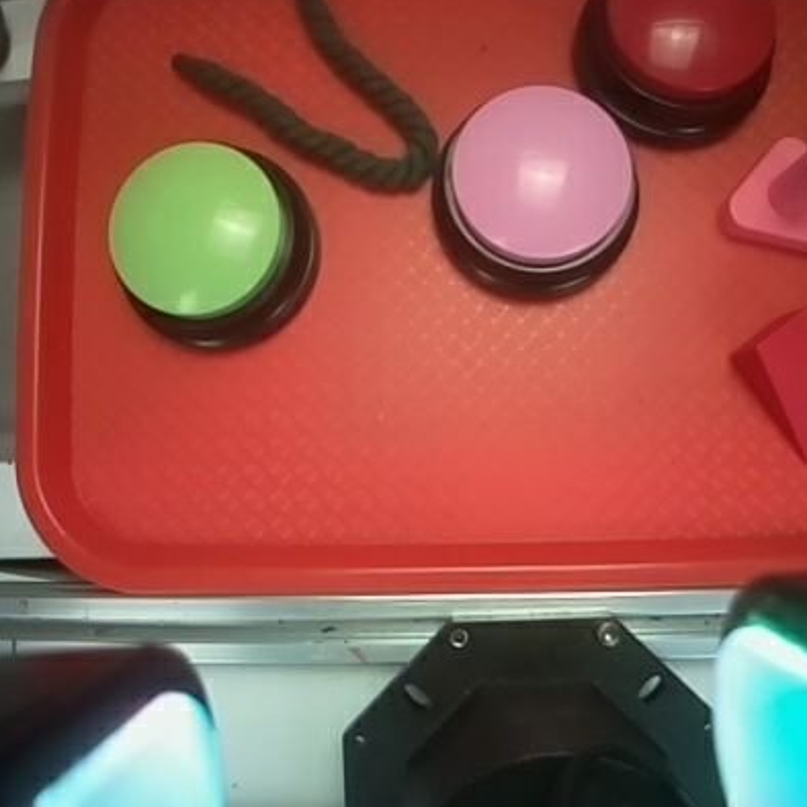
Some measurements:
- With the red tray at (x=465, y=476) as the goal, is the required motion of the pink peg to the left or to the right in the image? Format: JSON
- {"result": "left"}
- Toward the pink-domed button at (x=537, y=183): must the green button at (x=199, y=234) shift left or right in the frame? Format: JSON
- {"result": "right"}
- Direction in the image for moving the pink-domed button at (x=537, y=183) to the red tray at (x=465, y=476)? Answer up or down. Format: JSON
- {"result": "down"}
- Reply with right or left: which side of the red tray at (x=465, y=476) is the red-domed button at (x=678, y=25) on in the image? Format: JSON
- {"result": "right"}
